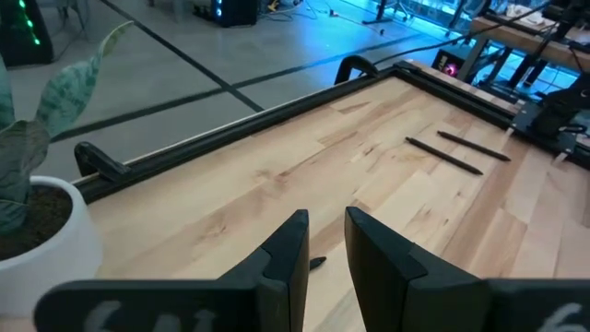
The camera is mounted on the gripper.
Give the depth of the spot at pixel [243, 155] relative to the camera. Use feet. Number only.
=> 1.5
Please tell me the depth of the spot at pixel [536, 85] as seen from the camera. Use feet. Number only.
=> 10.8
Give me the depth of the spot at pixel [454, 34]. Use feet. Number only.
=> 14.9
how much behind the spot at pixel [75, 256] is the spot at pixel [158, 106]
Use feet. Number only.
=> 5.6
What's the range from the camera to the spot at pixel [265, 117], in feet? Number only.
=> 1.7
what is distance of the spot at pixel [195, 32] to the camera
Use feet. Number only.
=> 9.9
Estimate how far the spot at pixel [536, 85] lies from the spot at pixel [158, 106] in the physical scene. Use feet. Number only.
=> 12.6
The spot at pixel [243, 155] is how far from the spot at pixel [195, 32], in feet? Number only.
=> 10.0
